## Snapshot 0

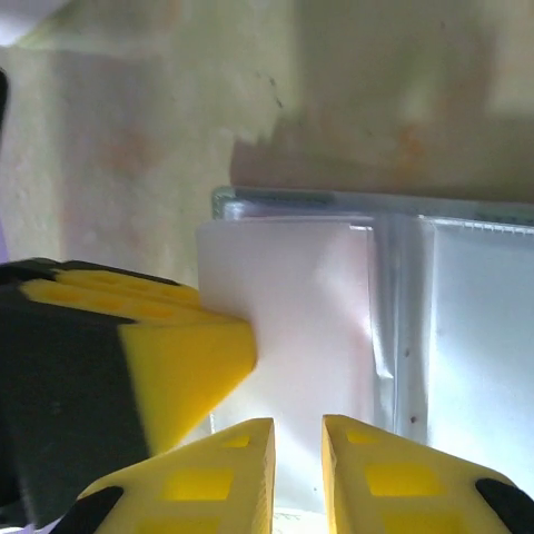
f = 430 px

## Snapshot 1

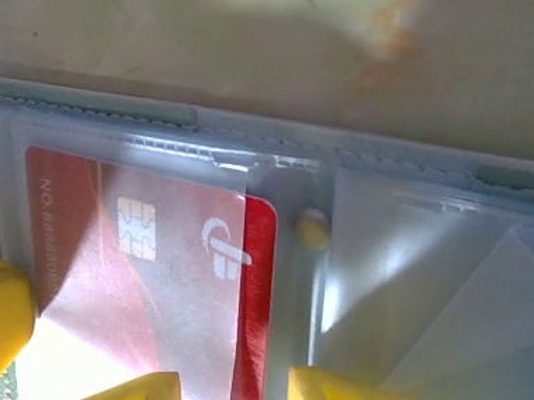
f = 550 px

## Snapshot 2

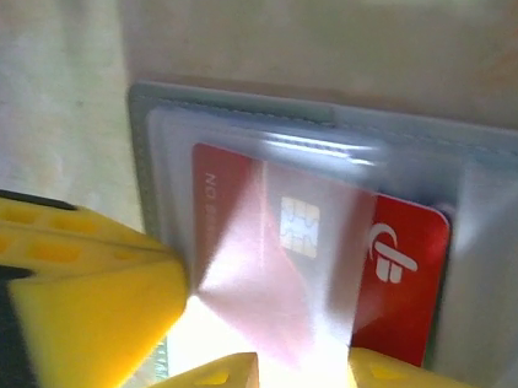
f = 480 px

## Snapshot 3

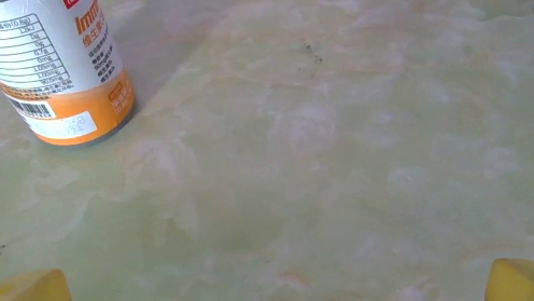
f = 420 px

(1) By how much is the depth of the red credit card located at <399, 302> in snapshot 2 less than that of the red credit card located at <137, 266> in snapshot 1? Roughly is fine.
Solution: 0.02 meters
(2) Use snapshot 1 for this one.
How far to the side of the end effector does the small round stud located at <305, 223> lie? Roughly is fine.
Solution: 0.01 meters to the right
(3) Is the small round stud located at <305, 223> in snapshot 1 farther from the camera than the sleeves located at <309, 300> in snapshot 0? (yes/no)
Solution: No
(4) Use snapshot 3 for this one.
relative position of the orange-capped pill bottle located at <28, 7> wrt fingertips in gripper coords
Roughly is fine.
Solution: 0.09 meters to the left; 0.05 meters up; 0.08 meters forward
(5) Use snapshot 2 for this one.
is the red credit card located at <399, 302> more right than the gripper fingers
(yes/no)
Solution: Yes
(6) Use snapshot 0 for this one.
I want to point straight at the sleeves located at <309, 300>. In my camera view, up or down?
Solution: Up
